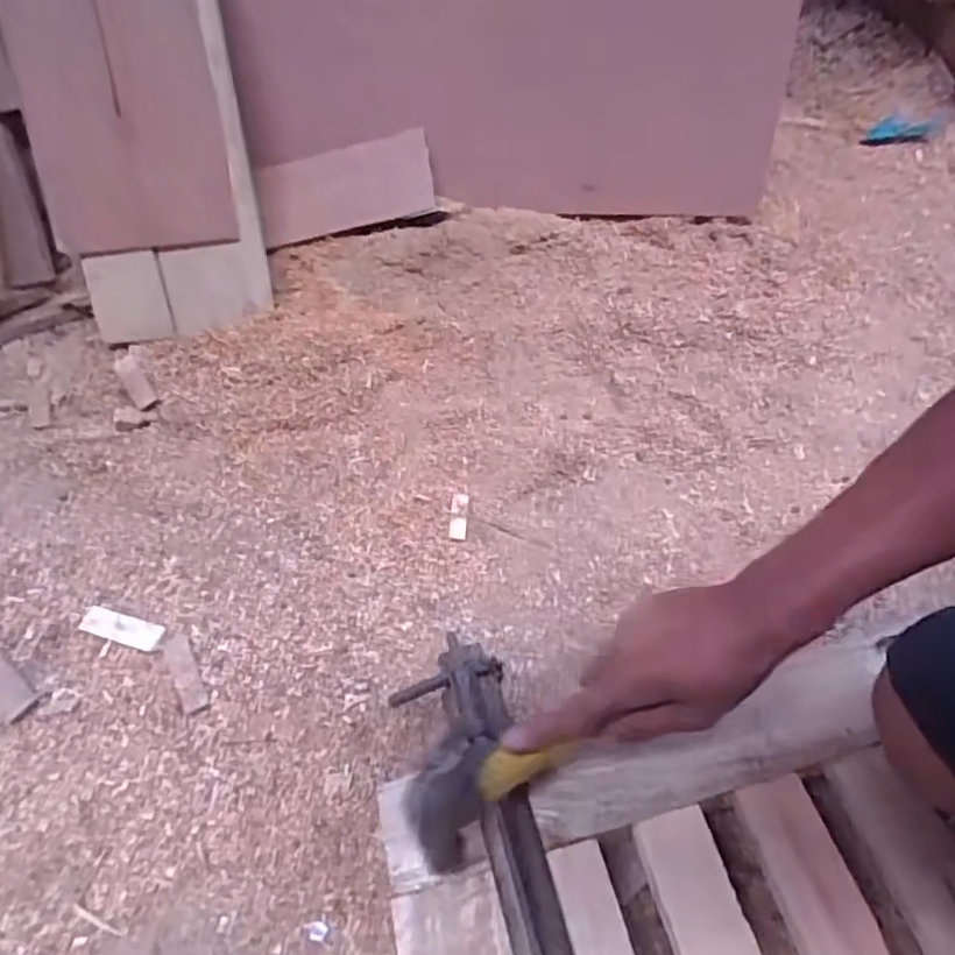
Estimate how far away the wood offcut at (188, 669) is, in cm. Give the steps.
Edge pixels: (170, 635), (199, 712)
Actual size ≈ 7.8 cm
Size in pixels = √((199 − 170)² + (712 − 635)²) = 82 px
Focal length ≈ 650 px
Distance from the camera = focal length × actual size ÷ size in pixels = 650 × 7.8 ÷ 82 = 61.8 cm
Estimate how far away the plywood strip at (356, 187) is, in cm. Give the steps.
Edge pixels: (260, 209), (431, 170)
Actual size ≈ 21.0 cm
Size in pixels = √((431 − 260)² + (209 − 170)²) = 175 px
Distance from the camera = focal length × actual size ÷ size in pixels = 650 × 21.0 ÷ 175 = 78.0 cm
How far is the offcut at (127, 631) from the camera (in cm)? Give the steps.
Edge pixels: (82, 617), (160, 641)
Actual size ≈ 8.1 cm
Size in pixels = √((160 − 82)² + (641 − 617)²) = 82 px
Distance from the camera = focal length × actual size ÷ size in pixels = 650 × 8.1 ÷ 82 = 64.2 cm
